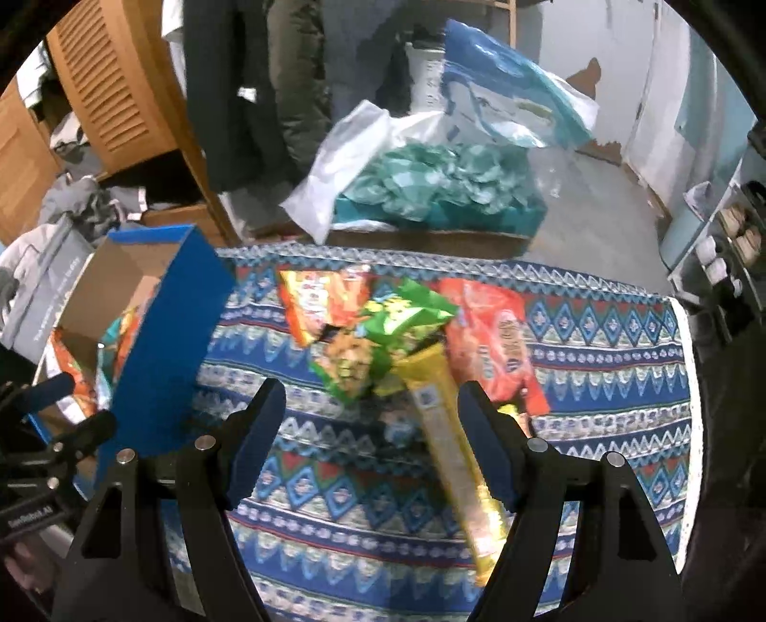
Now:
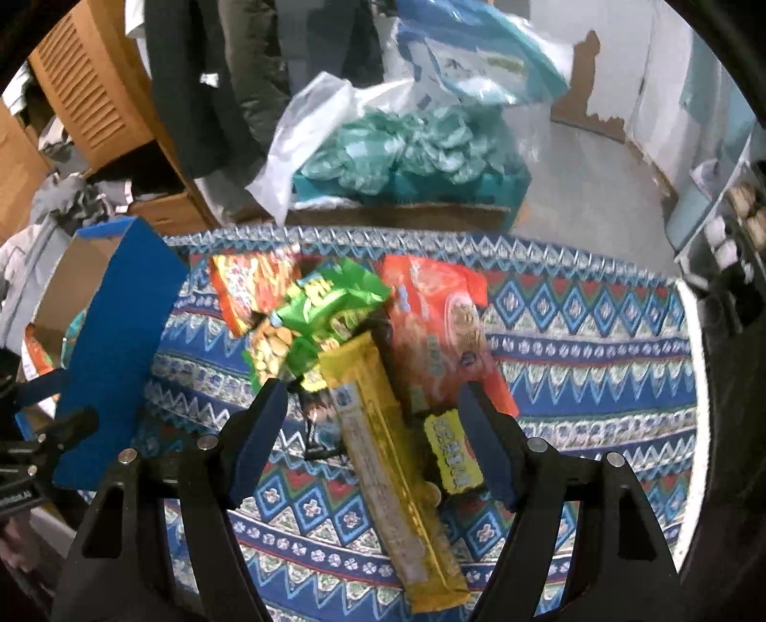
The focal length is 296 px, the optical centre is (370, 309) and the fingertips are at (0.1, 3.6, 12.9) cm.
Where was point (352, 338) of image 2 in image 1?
[421, 348]
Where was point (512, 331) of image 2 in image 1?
[541, 342]
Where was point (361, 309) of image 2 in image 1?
[432, 324]
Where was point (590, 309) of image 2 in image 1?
[601, 324]
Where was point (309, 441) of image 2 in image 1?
[381, 441]
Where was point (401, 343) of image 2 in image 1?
[459, 353]
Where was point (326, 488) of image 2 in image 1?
[394, 483]
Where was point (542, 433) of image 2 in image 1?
[568, 425]
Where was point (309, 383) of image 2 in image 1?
[382, 389]
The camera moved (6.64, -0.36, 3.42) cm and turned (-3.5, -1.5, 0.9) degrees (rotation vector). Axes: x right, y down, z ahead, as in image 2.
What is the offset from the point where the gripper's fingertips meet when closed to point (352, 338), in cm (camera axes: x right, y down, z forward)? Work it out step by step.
Match in image 1: (421, 348)
Lens distortion: small
Corrected for the turn = (421, 348) rotated by (3.5, 1.5, -0.9) degrees = (429, 329)
Shift in x = 429 - 352 = 77 px
Pixels from centre = 429 - 370 = 59 px
Depth = (focal length · move right - pixels from centre · move ahead) / shift = (296 · 6.64 - 59 · 3.42) / 77 = (1965.44 - 201.78) / 77 = 1763.66 / 77 = 22.9 cm
Right of the camera = (x - centre x) · depth / focal length = (352 - 370) · 22.9 / 296 = -1.4 cm
Down from the camera = (y - centre y) · depth / focal length = (338 - 309) · 22.9 / 296 = 2.2 cm
Offset = (right, down, depth) - fingertips = (-1.4, 2.2, 22.9) - (0.1, 3.6, 12.9) = (-1.5, -1.4, 10.0) cm
Between the fingers? no
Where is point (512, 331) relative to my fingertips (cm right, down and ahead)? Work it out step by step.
Match in image 1: (541, 342)
Lens distortion: too large to triangulate
Depth by eye ≈ 24.6 cm
Right of the camera ≈ 12.9 cm
Down from the camera ≈ 2.0 cm
Offset = (right, down, depth) - fingertips = (12.9, 2.0, 24.6) - (0.1, 3.6, 12.9) = (12.8, -1.6, 11.7) cm
Between the fingers? no
